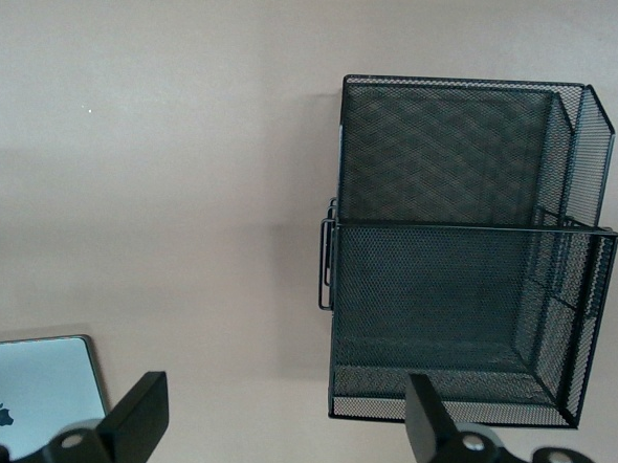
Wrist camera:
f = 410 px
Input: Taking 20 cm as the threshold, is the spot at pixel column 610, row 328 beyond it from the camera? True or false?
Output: true
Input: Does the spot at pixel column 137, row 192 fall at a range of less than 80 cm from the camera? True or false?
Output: true
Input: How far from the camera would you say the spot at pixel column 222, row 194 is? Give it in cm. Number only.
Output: 51.0
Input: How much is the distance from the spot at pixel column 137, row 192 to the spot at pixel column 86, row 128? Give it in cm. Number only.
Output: 9.7
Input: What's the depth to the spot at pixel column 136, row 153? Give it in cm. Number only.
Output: 50.5
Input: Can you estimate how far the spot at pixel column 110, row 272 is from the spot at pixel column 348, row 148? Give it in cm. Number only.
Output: 35.3
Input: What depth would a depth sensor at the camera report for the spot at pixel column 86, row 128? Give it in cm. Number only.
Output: 50.2
